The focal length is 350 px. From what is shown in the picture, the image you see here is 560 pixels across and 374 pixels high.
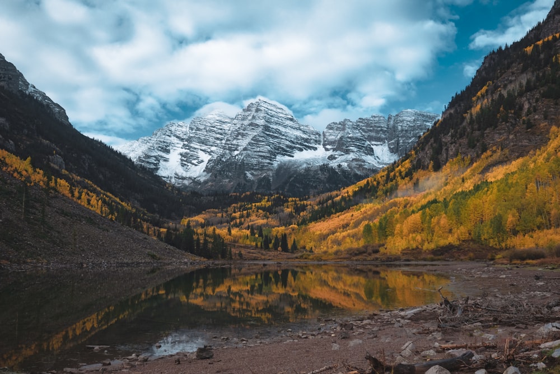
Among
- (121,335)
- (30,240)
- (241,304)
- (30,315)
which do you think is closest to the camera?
(121,335)

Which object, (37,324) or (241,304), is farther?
(241,304)

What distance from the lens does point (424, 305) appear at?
96.8ft

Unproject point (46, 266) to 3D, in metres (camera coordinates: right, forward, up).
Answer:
(-48.45, 72.56, -16.52)

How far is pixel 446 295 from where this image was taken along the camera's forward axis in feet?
110

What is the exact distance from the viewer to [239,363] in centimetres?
1537

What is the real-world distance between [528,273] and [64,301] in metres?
55.0

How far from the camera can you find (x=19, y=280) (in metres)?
50.7

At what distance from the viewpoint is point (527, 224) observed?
79.9 m

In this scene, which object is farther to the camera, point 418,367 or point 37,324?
point 37,324

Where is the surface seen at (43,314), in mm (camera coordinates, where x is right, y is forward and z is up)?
(-19279, 28531, -10383)

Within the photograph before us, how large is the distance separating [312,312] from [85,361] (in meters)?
19.6

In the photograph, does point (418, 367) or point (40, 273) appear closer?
point (418, 367)

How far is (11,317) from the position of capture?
26.8 m

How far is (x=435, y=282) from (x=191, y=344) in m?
39.8

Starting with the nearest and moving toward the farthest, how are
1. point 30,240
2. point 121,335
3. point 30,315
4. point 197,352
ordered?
point 197,352, point 121,335, point 30,315, point 30,240

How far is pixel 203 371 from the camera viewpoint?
1441 centimetres

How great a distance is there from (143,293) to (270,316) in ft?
69.7

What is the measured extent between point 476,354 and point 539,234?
82.0 meters

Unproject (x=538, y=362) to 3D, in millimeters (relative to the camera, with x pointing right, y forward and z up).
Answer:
(6346, 8578, -4304)

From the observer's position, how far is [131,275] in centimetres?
7081

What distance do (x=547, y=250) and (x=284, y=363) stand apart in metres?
67.7

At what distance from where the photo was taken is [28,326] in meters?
24.4
